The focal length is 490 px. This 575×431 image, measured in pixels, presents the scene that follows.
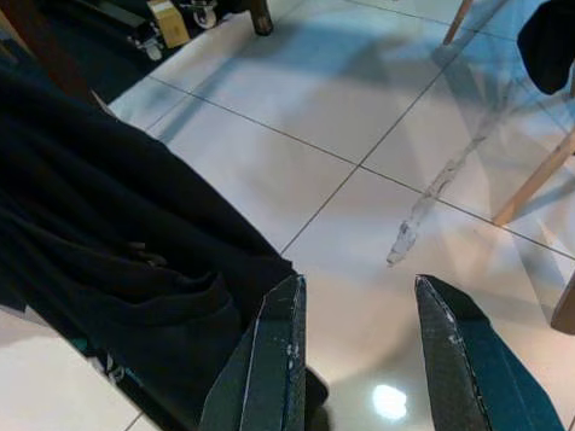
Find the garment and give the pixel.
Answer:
[89, 268]

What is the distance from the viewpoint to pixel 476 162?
1007 millimetres

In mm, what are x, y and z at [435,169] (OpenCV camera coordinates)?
(310, -96, 1015)

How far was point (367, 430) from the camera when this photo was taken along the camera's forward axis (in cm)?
73.2

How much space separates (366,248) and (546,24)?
0.475 m

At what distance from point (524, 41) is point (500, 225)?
1.166 feet

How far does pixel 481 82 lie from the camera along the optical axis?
1.151 meters

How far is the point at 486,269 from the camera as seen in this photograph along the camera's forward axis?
854mm

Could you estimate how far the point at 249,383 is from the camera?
0.248 feet

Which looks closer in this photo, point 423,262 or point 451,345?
point 451,345

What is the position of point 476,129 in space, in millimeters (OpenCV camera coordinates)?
(416, -189, 1061)

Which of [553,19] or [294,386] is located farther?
[553,19]

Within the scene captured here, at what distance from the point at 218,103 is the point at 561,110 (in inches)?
32.44

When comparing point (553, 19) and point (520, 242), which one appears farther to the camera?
point (520, 242)

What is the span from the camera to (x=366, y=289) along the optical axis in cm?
87.8

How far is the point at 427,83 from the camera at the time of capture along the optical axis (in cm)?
118.6

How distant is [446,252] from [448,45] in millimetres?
644

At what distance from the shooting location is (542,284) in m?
0.816
